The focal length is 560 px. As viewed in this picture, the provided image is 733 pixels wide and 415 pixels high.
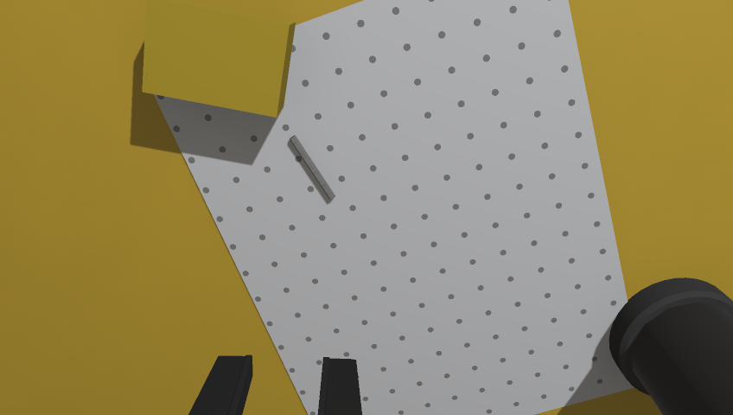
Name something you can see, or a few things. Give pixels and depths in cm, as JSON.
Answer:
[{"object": "block", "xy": [217, 55], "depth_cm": 30.2}]

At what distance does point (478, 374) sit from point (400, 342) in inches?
2.59

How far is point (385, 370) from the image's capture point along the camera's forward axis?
41.6cm

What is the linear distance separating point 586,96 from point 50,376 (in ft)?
1.398

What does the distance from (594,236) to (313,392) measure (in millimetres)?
233

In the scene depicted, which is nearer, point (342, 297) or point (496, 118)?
point (496, 118)

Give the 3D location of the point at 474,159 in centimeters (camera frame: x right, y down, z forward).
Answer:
(6.9, -3.1, 35.7)

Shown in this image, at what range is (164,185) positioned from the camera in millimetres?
363

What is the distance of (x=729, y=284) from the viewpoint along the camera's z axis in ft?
1.288

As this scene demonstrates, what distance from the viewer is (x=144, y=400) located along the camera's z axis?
16.77 inches

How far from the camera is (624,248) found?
1.252ft

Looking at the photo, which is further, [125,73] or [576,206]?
[576,206]

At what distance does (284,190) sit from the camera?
363 millimetres

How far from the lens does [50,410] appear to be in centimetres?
42.9

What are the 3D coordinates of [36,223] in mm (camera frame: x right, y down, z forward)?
(-220, 11, 372)

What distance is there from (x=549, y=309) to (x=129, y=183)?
0.985 feet

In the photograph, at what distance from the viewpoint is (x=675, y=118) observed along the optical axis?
1.145 feet
